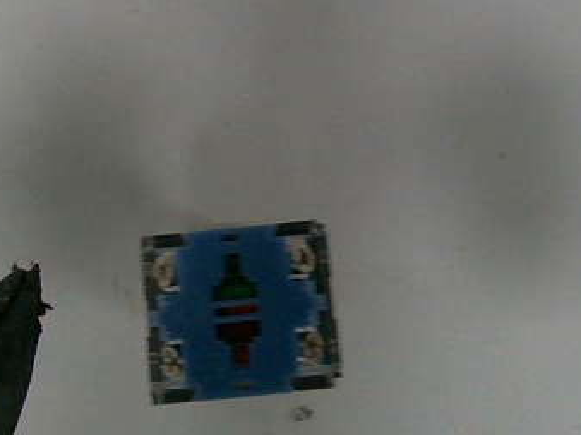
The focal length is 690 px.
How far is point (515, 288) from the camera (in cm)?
19.5
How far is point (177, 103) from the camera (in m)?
0.209
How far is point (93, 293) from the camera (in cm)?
19.5
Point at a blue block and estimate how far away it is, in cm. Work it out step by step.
Position in the image: (239, 297)
Endpoints: (149, 321), (331, 302)
Size in pixels = sqrt((331 - 149)**2 + (321 - 302)**2) = 183 px
Real size ~ 3.4 cm
Depth = focal length * real size / size in pixels = 690 * 3.4 / 183 = 12.8 cm
